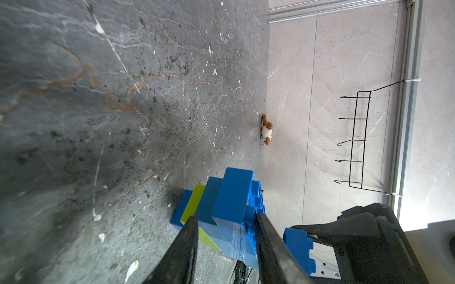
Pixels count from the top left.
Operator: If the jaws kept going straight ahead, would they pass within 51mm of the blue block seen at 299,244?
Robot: no
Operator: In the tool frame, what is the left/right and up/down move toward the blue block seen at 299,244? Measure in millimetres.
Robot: It's 65mm right and 57mm down in the gripper's frame.
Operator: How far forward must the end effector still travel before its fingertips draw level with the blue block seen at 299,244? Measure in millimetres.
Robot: 24mm in the pointing direction.
